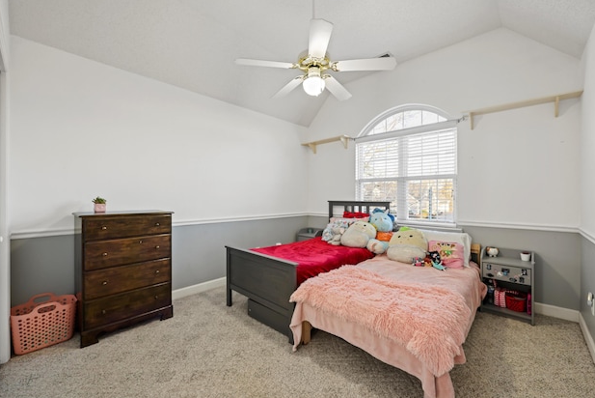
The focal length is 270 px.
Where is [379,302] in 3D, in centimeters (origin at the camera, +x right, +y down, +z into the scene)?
(59, 74, 191)

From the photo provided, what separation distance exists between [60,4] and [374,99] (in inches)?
150

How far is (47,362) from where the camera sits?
6.94ft

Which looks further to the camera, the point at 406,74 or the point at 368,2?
the point at 406,74

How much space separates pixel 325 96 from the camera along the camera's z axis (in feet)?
15.7

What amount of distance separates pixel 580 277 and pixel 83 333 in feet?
15.7

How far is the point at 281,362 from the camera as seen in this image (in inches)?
83.0

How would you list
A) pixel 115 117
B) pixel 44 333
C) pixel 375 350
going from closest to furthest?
pixel 375 350
pixel 44 333
pixel 115 117

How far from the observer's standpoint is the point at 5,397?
175cm

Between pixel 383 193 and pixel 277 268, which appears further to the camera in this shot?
pixel 383 193

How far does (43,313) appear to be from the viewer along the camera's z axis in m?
2.29

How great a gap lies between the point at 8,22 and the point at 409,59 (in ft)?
14.3

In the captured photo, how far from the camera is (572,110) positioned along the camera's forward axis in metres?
2.71

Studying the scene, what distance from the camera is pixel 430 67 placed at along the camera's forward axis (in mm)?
3621

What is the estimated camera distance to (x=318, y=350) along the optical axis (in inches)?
89.6

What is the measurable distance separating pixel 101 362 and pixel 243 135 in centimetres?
316

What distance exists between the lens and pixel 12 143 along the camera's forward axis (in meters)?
2.36

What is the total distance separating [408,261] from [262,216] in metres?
2.40

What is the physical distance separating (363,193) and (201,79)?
2.98m

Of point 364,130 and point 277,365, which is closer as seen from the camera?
point 277,365

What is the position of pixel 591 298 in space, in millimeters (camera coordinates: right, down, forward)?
(2466, 835, 2219)

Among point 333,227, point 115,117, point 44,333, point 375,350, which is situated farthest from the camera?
point 333,227

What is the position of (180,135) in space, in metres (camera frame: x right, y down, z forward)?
(-1.52, -0.82, 3.45)
